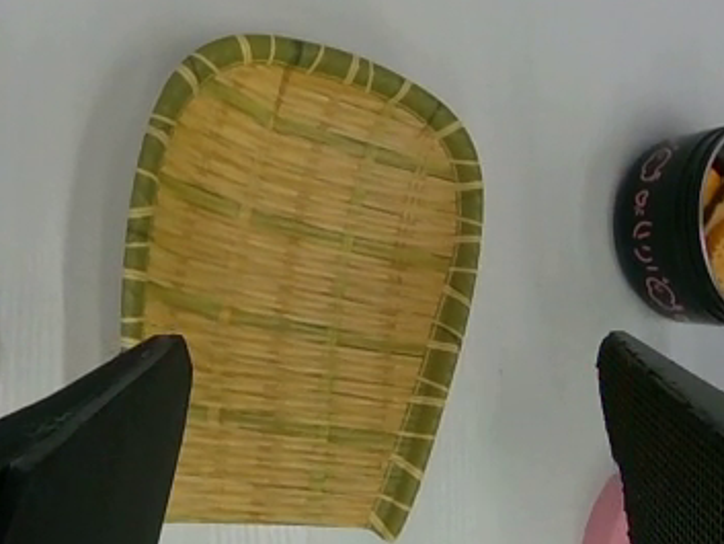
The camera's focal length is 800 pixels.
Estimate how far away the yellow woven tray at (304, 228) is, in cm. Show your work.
Real size ≈ 20.7 cm
Edge pixels: (278, 523), (320, 46)
Apparent size = √((320 - 278)² + (523 - 46)²) = 479 px
Distance from the camera = focal length · real size / apparent size = 800 · 20.7 / 479 = 34.6 cm
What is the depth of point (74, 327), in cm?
32.6
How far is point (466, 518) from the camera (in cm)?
42.4
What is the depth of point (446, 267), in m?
0.389
